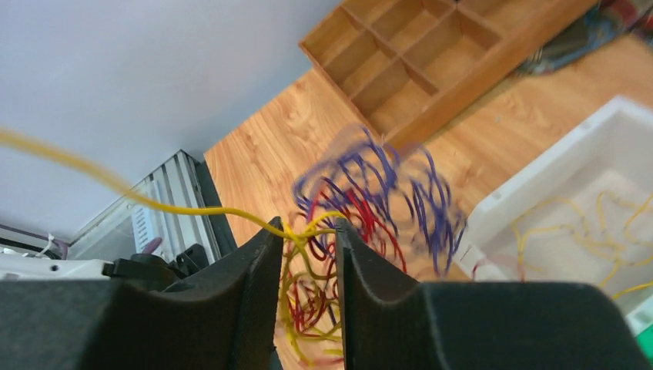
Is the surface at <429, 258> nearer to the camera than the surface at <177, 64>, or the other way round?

the surface at <429, 258>

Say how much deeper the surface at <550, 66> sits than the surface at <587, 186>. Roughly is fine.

62 mm

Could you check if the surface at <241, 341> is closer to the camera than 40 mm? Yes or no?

no

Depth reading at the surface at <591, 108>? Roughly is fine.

340 mm

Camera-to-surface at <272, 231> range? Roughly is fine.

124 mm

